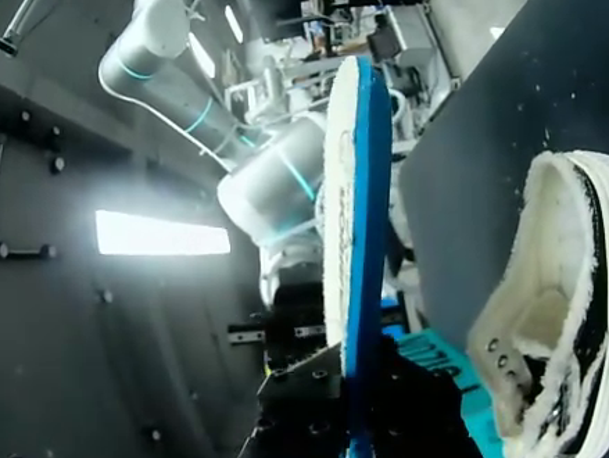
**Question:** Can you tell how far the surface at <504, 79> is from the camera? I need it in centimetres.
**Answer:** 19.1 centimetres

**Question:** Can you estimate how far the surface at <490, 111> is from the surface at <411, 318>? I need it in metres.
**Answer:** 1.244 metres

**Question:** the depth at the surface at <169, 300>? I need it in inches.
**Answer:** 128.8 inches

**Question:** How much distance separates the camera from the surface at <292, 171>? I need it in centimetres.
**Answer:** 34.1 centimetres

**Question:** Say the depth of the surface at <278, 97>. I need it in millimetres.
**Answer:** 1721 millimetres

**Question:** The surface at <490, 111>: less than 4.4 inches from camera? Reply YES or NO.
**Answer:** NO

